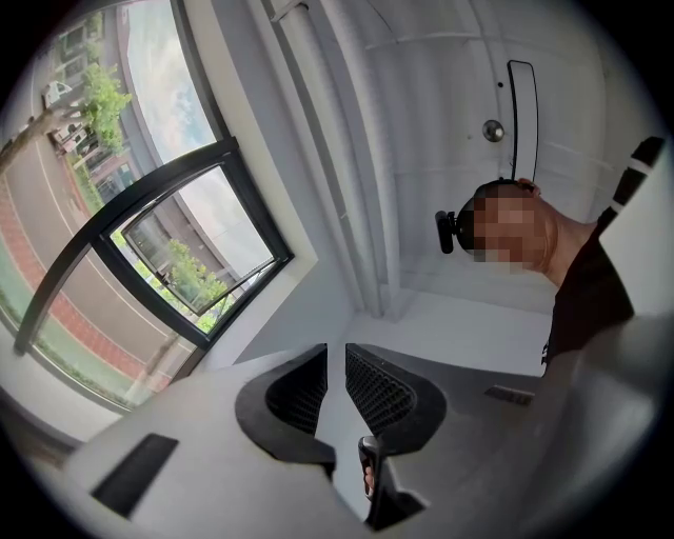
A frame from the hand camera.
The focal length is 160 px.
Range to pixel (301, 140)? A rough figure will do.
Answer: 0.78 metres.
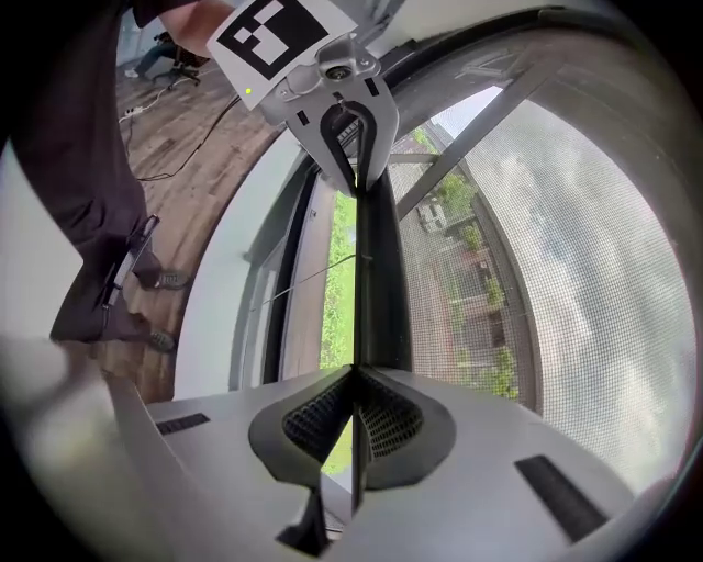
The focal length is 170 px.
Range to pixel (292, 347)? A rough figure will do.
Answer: 0.30 metres.
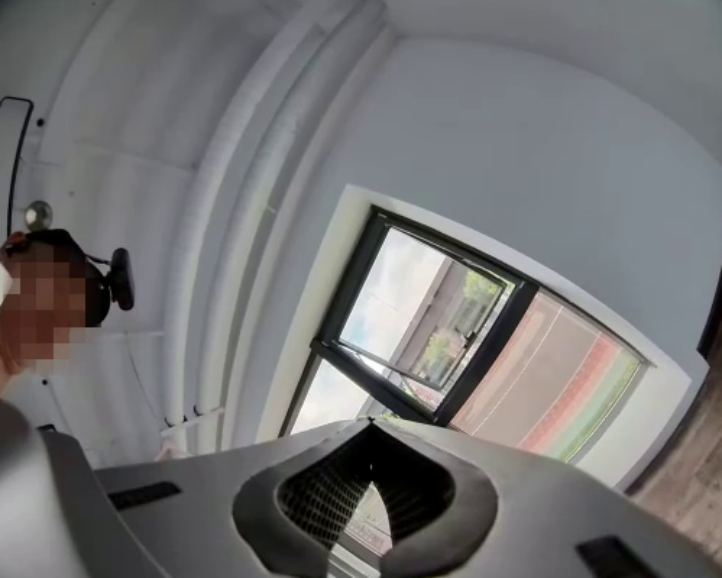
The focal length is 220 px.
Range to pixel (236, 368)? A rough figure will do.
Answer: 1.20 metres.
